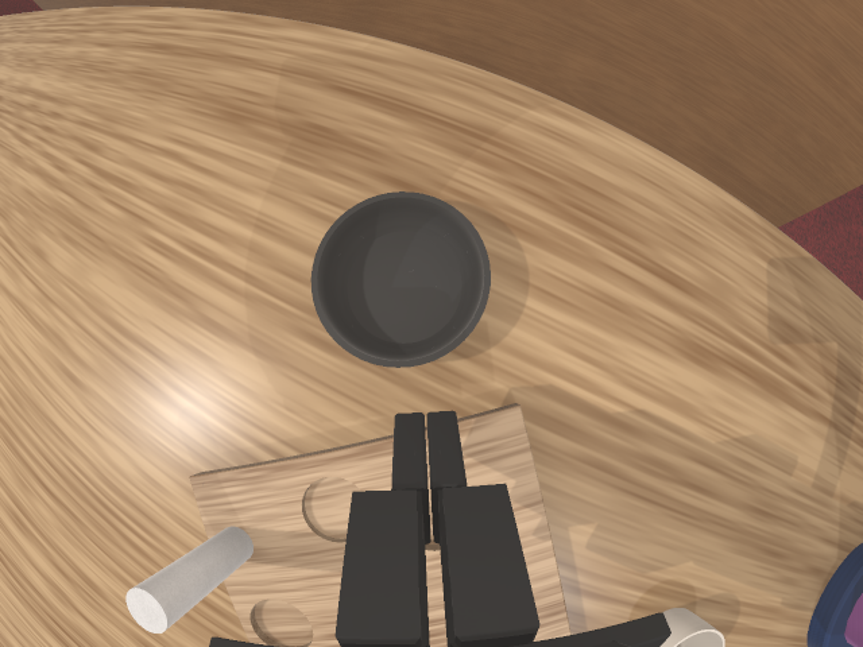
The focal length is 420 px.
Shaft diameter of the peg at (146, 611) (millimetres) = 17
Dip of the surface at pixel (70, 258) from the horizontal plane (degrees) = 0
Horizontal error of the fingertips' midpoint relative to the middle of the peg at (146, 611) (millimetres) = 101
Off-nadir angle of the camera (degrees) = 7
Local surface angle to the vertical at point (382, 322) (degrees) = 90
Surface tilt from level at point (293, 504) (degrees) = 0
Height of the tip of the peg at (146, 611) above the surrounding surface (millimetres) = 67
